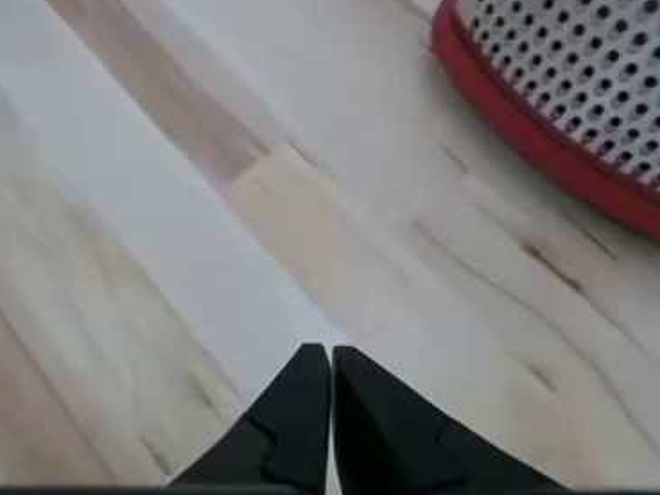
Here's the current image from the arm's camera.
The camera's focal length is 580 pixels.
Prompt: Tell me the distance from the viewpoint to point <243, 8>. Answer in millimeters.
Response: approximately 282 millimeters

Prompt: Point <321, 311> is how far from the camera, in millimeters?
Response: approximately 228 millimeters

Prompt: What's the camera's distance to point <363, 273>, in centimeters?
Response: approximately 23.4 centimeters

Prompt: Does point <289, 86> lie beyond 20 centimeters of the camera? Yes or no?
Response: yes

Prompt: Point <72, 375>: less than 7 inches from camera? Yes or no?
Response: no

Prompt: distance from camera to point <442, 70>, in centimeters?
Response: approximately 27.1 centimeters

